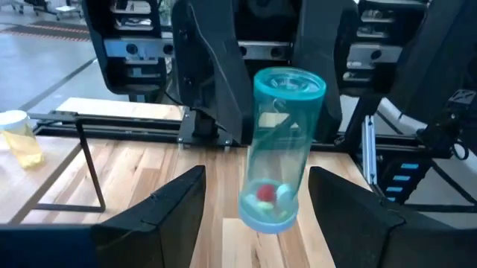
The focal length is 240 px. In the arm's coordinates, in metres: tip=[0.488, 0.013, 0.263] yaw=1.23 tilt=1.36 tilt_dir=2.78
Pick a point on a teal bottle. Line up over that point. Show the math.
Teal bottle: at (279, 150)
Spot straight below the gripper: below the image
Gap right in the image ≈ 0.002 m
Gap up in the image ≈ -0.012 m (measured in the arm's xy plane; from this camera angle, the point appears above the landing spot)
Image right, in the arm's axes = (cos(yaw), sin(yaw)) = (cos(1.23), sin(1.23)) = (0.334, 0.942)
Image up, in the arm's axes = (-sin(yaw), cos(yaw)) = (-0.942, 0.334)
Move = gap right × image right + gap up × image up = 0.002 × (0.334, 0.942) + (-0.012) × (-0.942, 0.334) = (0.012, -0.002) m
Goal = tip + move = (0.488, 0.013) + (0.012, -0.002) = (0.500, 0.011) m
Distance to move = √(0.012² + (-0.002)²) = 0.012 m
Lined up before moving (within 0.02 m)? 0.012 < 0.02, so yes
